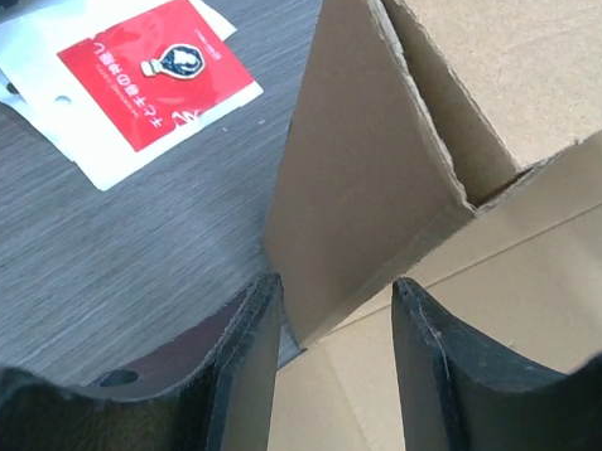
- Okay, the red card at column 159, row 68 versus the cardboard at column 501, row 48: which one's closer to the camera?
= cardboard
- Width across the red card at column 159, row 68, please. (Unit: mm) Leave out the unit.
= 77
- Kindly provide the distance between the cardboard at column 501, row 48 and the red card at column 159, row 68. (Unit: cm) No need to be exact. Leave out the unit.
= 22
